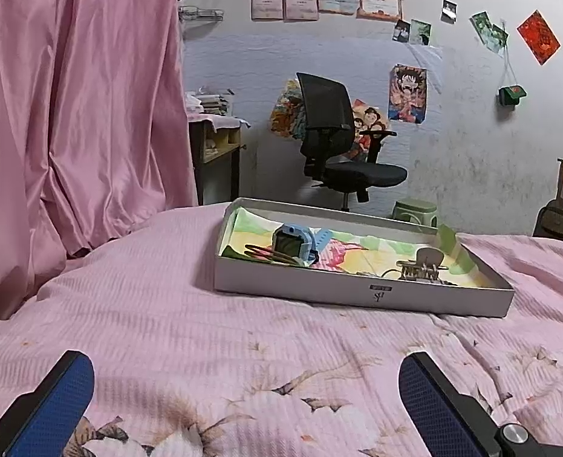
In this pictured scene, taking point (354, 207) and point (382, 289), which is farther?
point (354, 207)

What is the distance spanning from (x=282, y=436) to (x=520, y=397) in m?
0.20

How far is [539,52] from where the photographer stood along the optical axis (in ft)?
6.55

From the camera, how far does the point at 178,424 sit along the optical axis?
0.509ft

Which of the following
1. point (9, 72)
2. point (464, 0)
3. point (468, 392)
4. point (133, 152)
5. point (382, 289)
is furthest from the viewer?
point (464, 0)

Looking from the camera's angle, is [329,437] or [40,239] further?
[40,239]

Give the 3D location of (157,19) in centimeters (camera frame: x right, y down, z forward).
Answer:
(-39.7, -71.2, 105.7)

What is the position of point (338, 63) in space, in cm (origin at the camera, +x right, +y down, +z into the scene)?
(36.6, -100.8, 210.8)

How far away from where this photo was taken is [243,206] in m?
0.57

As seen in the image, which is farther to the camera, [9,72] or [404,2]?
[404,2]

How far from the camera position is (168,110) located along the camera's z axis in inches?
41.30

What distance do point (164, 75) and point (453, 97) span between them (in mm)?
1866

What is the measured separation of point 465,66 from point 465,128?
416 millimetres

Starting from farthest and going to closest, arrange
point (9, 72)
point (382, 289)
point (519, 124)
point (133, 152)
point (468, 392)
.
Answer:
point (519, 124) → point (133, 152) → point (9, 72) → point (382, 289) → point (468, 392)

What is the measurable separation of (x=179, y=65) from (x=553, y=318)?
117.0 cm

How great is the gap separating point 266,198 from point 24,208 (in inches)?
75.02

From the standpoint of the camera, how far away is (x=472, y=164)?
7.336 ft

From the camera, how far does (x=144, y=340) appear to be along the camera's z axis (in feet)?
0.77

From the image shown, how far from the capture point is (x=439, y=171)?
225.8 centimetres

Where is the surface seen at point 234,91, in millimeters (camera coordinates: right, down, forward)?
(-275, -839, 2155)

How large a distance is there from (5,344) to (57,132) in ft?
2.50

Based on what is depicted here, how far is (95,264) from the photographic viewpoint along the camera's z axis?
0.37 metres

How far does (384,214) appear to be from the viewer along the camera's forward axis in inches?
91.14
